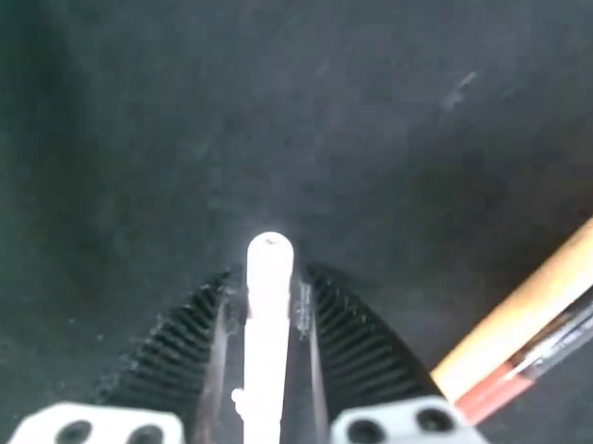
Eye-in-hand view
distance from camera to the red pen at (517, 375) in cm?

12.9

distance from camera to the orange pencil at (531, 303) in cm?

11.8

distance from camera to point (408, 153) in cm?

10.8

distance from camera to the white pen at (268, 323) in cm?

13.5

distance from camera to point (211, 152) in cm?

11.2

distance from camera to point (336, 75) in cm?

9.9

